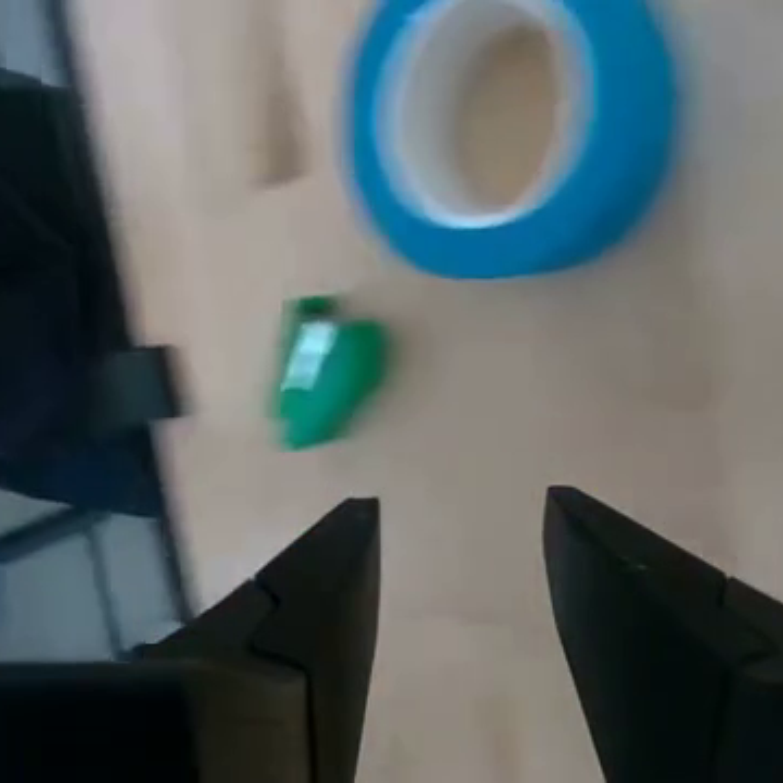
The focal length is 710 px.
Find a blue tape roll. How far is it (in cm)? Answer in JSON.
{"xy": [460, 240], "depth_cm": 13.3}
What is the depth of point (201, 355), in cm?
22.7
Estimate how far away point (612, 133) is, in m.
0.112
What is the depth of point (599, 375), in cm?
14.7
